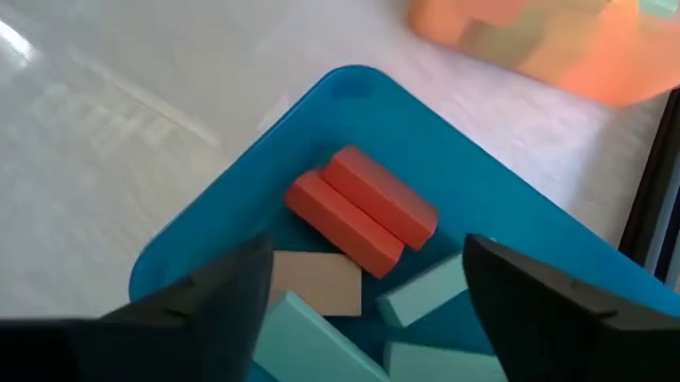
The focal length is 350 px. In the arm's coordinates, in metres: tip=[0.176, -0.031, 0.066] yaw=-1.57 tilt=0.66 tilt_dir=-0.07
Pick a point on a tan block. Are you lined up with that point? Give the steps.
Tan block: at (317, 285)
Going straight down, the gripper lands at: (355, 264)
Offset right in the picture ≈ -0.018 m
Offset up in the picture ≈ -0.010 m
Picture right, in the arm's axes = (cos(yaw), sin(yaw)) = (cos(-1.57), sin(-1.57)) = (0.001, -1.000)
Picture up, in the arm's axes = (-sin(yaw), cos(yaw)) = (1.000, 0.001)
Move = offset right * picture right + offset up * picture up = -0.018 * (0.001, -1.000) + (-0.010) * (1.000, 0.001) = (-0.010, 0.018) m
Goal = tip + move = (0.176, -0.031) + (-0.010, 0.018) = (0.166, -0.013) m
Length of the move = sqrt((-0.010)^2 + 0.018^2) = 0.021 m
Lined up (within 0.02 m)? 0.021 >= 0.02, so no
